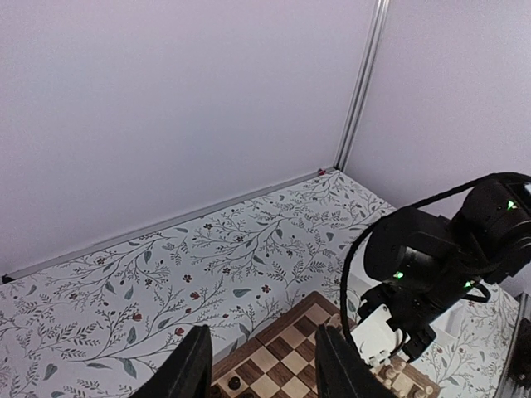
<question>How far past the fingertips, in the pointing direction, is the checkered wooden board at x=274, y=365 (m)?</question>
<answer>0.149</answer>
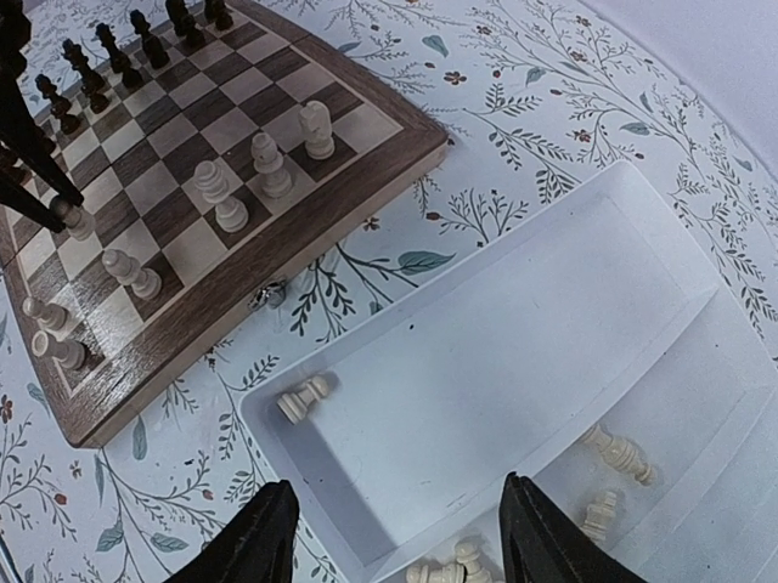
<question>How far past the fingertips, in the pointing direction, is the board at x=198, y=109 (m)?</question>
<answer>0.210</answer>
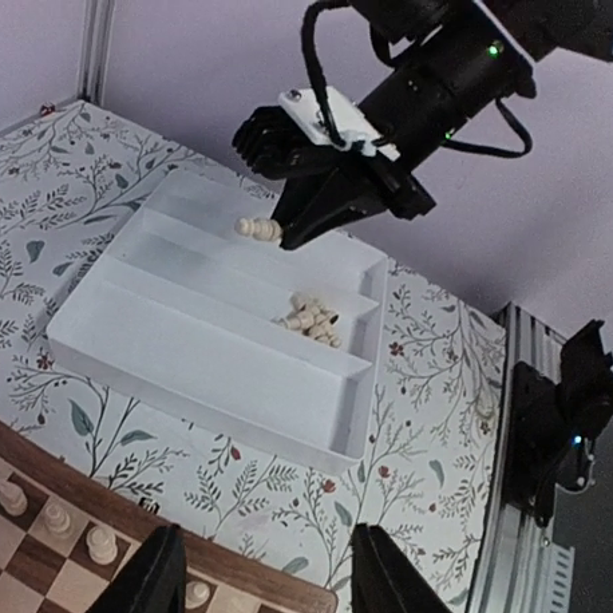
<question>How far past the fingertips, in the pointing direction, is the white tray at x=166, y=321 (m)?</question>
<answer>0.297</answer>
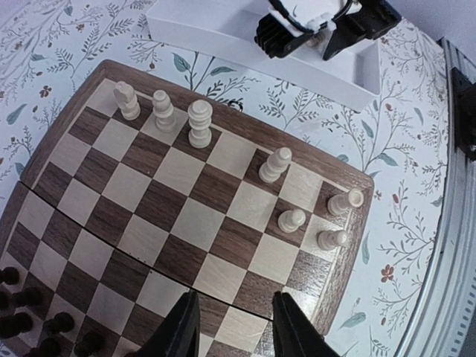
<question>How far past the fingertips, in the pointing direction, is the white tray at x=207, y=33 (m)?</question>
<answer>0.201</answer>
